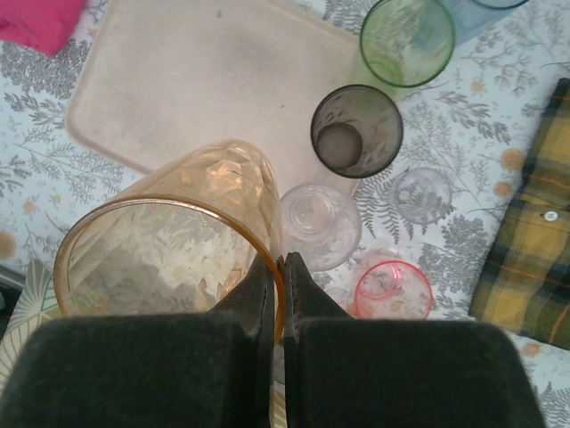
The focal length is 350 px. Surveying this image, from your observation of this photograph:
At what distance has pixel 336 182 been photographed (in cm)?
45.2

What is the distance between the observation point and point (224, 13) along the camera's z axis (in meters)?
0.44

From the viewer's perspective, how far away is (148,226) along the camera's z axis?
17.3cm

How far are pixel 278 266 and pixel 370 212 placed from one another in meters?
0.36

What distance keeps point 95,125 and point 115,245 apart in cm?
37.5

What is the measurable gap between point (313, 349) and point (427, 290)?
1.548 feet

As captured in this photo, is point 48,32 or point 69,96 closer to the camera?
point 48,32

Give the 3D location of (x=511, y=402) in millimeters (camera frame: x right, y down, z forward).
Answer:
(20, 17, 30)

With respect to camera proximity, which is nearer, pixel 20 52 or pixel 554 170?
pixel 554 170

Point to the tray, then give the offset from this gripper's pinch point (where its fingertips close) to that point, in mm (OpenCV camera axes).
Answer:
(205,80), offset (-103, -189, 300)

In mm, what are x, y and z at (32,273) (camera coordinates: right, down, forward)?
(-293, 70, 400)

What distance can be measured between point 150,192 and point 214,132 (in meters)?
0.35

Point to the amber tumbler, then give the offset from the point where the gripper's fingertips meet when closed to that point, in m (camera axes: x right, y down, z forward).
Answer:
(169, 240), offset (-0.060, -0.005, 0.034)

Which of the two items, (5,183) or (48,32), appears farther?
(5,183)

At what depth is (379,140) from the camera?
0.36 m

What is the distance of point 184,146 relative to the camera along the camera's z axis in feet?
1.50

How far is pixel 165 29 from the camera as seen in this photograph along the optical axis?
0.45m

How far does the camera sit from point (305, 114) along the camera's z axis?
44.8cm

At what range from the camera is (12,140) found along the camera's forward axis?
46.7 cm
